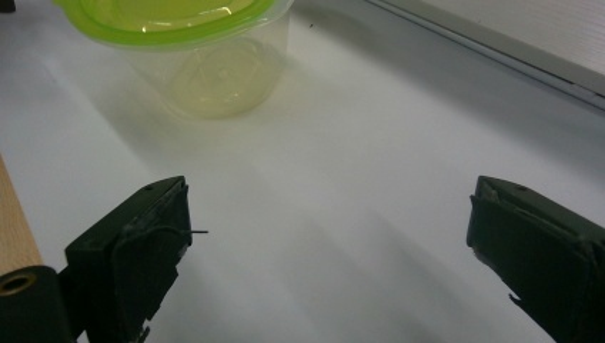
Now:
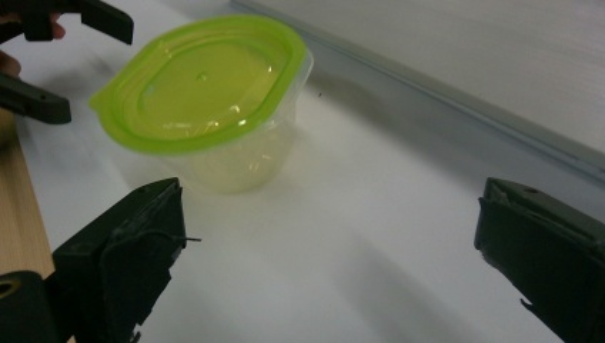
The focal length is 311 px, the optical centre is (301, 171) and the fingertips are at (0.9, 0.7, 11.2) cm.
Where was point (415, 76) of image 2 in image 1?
[413, 5]
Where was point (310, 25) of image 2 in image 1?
out of view
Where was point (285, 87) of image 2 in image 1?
out of view
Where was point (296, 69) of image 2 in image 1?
out of view
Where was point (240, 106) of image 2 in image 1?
[230, 8]
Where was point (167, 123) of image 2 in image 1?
[145, 22]
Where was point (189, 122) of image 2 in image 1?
[169, 20]
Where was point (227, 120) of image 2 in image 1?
[215, 16]
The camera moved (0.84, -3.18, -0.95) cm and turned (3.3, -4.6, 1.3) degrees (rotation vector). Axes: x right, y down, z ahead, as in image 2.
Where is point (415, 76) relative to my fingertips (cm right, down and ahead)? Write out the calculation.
Match in image 1: (413, 5)
Lens distortion: small
With the camera's turn undone = (413, 5) rotated by (-3.3, 4.6, -1.3) degrees = (435, 20)
Disparity in y = 20 − 76 = -56 px
Pixels from centre = 20 − 171 = -151 px
Depth = (focal length × move down − pixels from centre × move ahead) / disparity = (311 × (-3.18) − (-151) × (-0.95)) / (-56) = (-988.98 − 143.45) / (-56) = -1132.43 / (-56) = 20.2 cm
Right of the camera = (x − centre x) × depth / focal length = (415 − 301) × 20.2 / 311 = 7.4 cm
Down from the camera = (y − centre y) × depth / focal length = (76 − 171) × 20.2 / 311 = -6.2 cm
From the fingertips = (right, down, depth) − fingertips = (7.4, -6.2, 20.2) − (0.9, 0.7, 11.2) = (6.5, -6.9, 9.0) cm
Would closing now pinch that exact spot? no
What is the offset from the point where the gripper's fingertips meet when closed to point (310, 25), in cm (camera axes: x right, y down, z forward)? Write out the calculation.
Match in image 1: out of view, so can't triangulate
Estimated depth ≈ 25.1 cm
Right of the camera = (x − centre x) × depth / focal length = (310 − 301) × 25.1 / 311 = 0.7 cm
Down from the camera = (y − centre y) × depth / focal length = (25 − 171) × 25.1 / 311 = -11.8 cm
From the fingertips = (right, down, depth) − fingertips = (0.7, -11.8, 25.1) − (0.9, 0.7, 11.2) = (-0.2, -12.5, 13.9) cm
Would closing now pinch that exact spot? no
